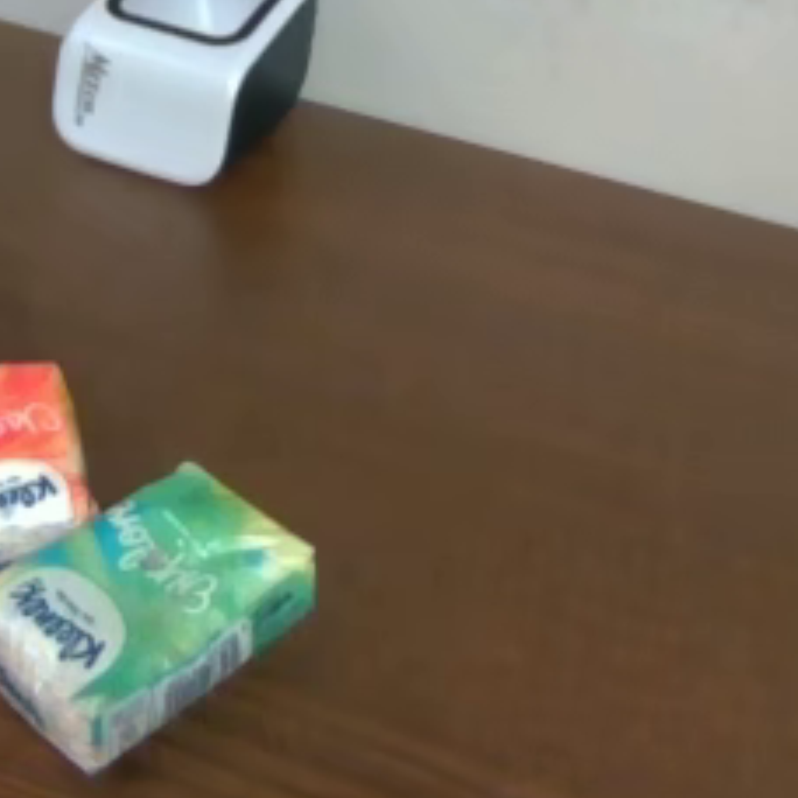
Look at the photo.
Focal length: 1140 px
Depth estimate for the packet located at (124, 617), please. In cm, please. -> From where the picture was taken, the packet located at (124, 617) is about 28 centimeters away.
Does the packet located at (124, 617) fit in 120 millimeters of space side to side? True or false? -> true
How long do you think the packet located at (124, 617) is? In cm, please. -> The length of the packet located at (124, 617) is about 7 centimeters.
